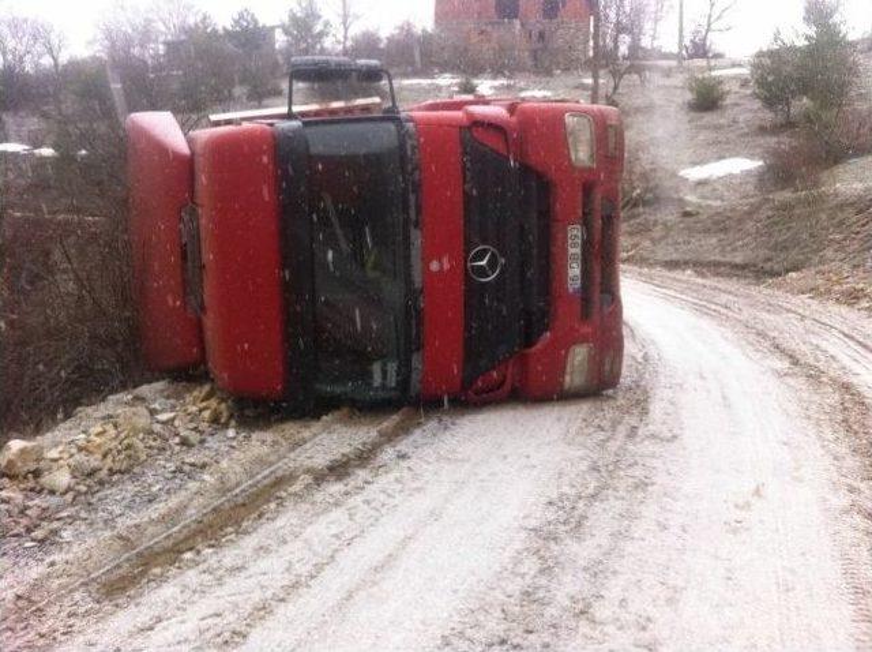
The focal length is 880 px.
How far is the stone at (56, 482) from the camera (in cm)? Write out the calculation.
Endpoints: (39, 480), (73, 480)
True span ≈ 13.3 cm
Apparent span = 73 - 39 = 34 px
Depth = focal length · true span / apparent span = 880 · 13.3 / 34 = 344.2 cm
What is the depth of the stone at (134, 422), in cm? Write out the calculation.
Endpoints: (117, 420), (151, 420)
True span ≈ 15.9 cm
Apparent span = 151 - 117 = 34 px
Depth = focal length · true span / apparent span = 880 · 15.9 / 34 = 411.5 cm
